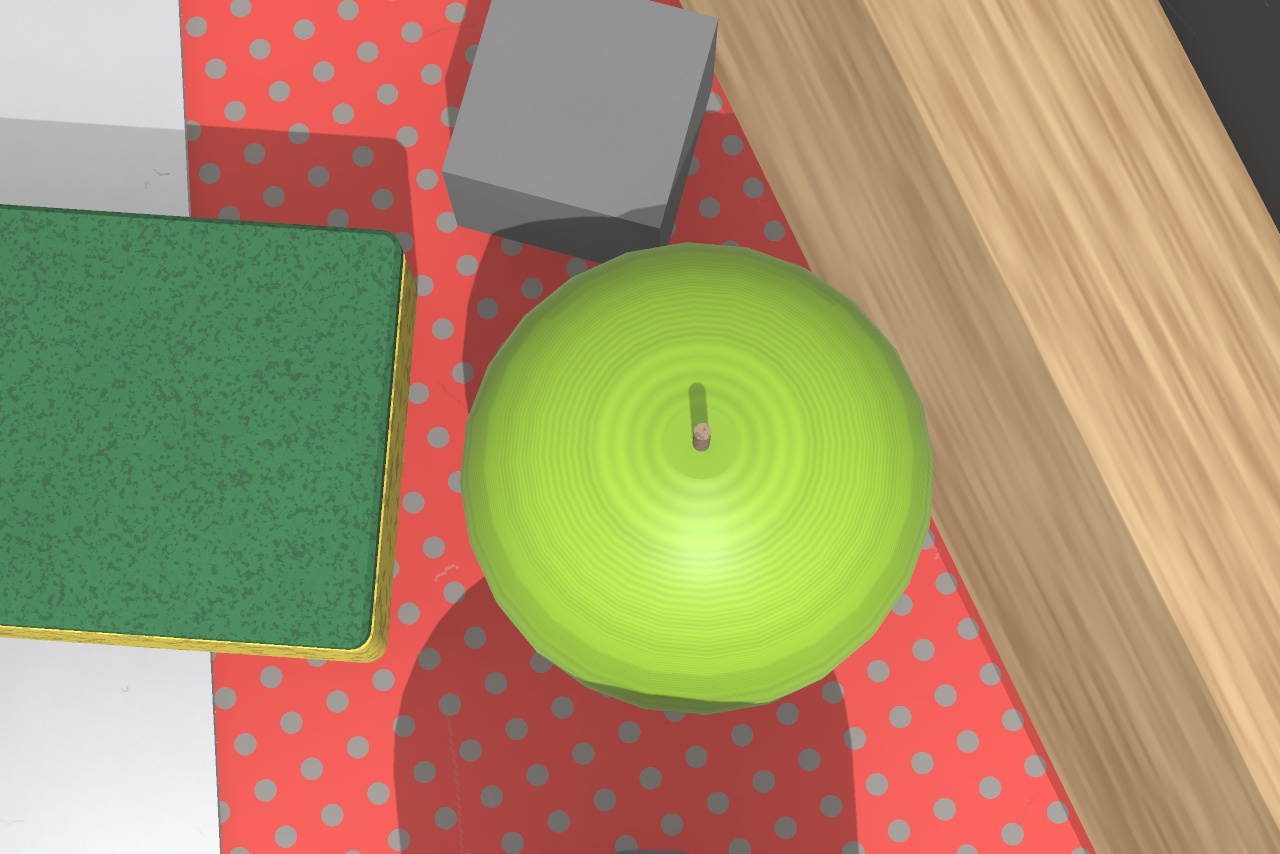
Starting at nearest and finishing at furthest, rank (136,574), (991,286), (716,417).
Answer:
(716,417), (136,574), (991,286)

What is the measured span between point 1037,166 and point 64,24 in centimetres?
74.9

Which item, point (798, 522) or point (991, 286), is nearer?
point (798, 522)

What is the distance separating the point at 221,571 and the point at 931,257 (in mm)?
768

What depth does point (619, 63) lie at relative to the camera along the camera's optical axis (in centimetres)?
42.6

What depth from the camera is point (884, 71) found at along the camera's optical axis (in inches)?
45.84

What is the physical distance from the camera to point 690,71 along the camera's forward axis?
0.43m

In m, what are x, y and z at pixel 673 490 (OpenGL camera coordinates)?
(0.005, -0.009, -0.382)

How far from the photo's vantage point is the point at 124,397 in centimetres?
41.8

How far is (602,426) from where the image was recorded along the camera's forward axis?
385 mm

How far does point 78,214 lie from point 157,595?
0.208 ft

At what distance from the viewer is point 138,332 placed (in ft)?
1.38

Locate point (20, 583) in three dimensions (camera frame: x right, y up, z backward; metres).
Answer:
(-0.097, -0.025, -0.413)

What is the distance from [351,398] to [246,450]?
0.061 ft

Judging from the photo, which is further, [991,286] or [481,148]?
[991,286]

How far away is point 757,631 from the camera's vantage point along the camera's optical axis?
0.39 metres

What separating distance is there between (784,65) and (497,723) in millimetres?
756

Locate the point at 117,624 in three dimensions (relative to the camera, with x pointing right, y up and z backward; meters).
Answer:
(-0.082, -0.031, -0.412)

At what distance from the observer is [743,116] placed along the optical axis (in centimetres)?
116.1

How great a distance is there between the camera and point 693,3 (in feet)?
3.84

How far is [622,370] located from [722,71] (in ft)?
2.60

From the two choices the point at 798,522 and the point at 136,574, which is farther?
the point at 136,574

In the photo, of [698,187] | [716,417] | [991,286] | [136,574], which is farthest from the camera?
[991,286]
